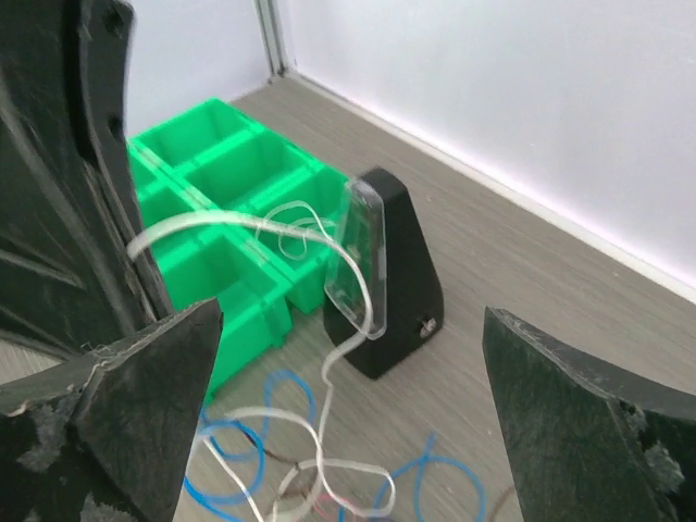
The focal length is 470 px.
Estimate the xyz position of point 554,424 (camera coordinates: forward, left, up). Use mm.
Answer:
(97, -43, -34)

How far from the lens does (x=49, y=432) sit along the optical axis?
0.232 feet

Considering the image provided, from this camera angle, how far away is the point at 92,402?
0.269ft

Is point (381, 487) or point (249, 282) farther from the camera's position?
point (249, 282)

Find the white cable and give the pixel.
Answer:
(209, 218)

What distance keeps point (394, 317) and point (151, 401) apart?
333 mm

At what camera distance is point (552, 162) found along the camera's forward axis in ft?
1.888

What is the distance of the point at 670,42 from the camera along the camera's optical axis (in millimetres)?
414

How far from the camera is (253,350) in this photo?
18.89 inches

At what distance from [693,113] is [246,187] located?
0.520 metres

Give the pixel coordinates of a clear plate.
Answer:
(383, 277)

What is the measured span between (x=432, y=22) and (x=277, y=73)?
1.376 ft

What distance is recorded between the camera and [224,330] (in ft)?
1.397

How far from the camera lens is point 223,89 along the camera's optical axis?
0.899 meters

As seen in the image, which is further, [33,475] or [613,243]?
[613,243]

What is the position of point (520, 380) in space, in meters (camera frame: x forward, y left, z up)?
(0.117, -0.043, -0.030)

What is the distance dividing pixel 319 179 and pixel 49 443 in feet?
1.701

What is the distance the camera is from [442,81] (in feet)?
2.115

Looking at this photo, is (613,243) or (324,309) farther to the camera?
(613,243)
